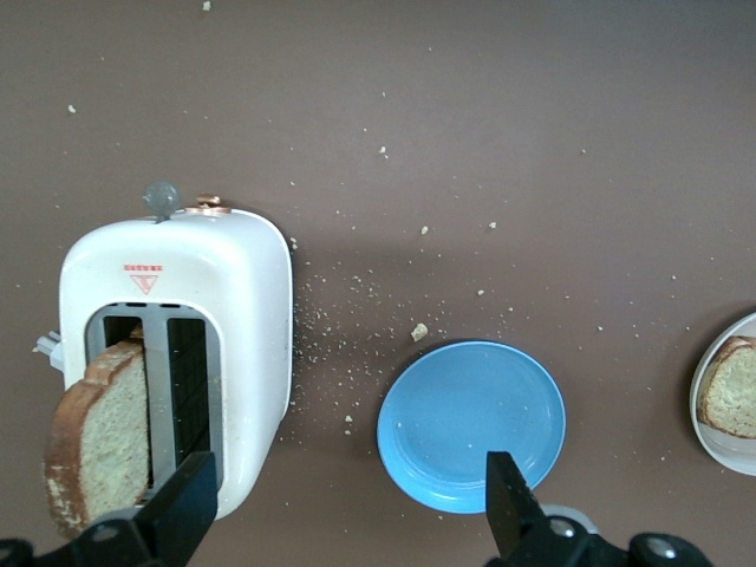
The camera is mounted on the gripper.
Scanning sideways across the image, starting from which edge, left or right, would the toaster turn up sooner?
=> Left.
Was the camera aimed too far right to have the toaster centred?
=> Yes.
